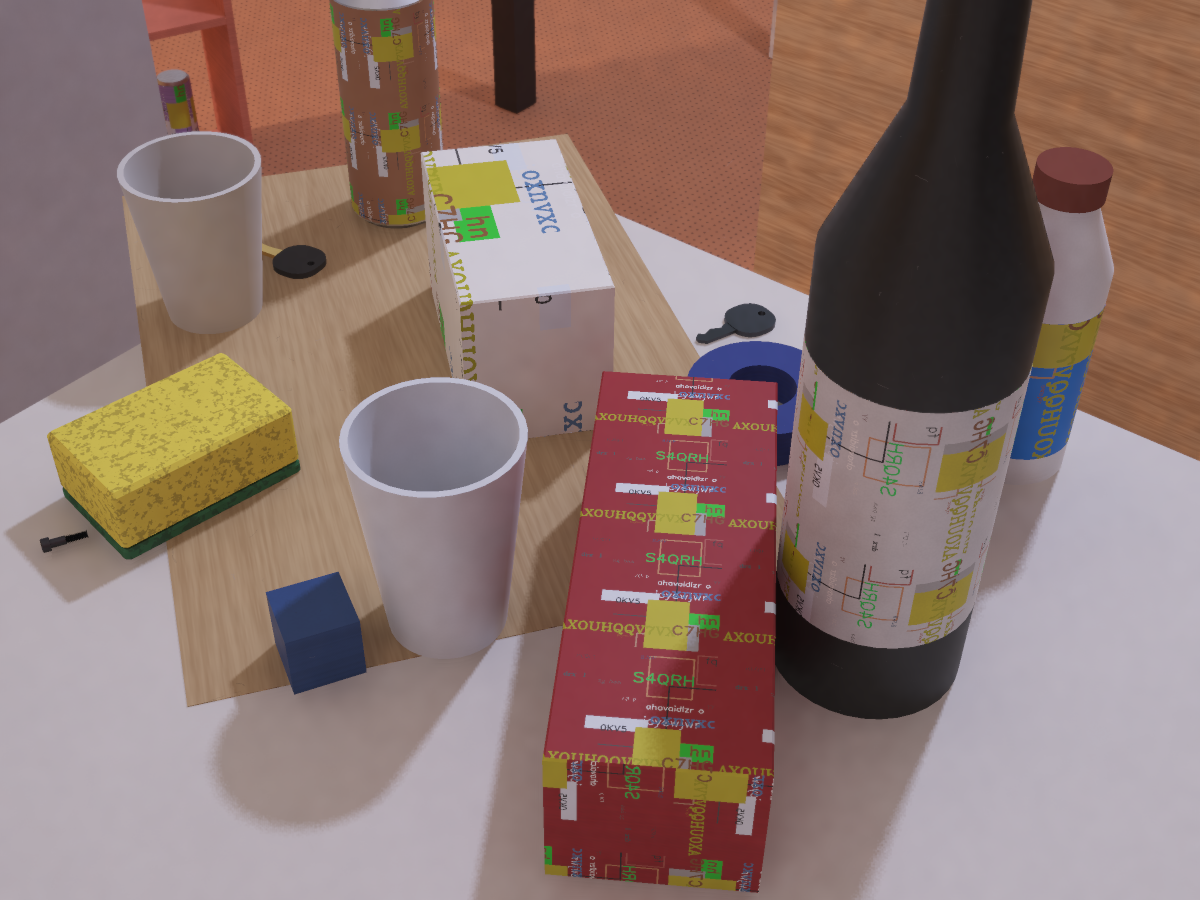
Question: Which one is closer up, the surface at <625, 644> or the box @ <519, 280>?
a: the box @ <519, 280>
b: the surface at <625, 644>
Answer: b

Question: Camera distance of the cup @ <203, 231>?
a: 39.4 cm
b: 71.7 cm
Answer: b

Question: Guess how far the surface at <850, 645> is from the lens.
a: 38.7 cm
b: 79.8 cm
c: 55.6 cm
Answer: c

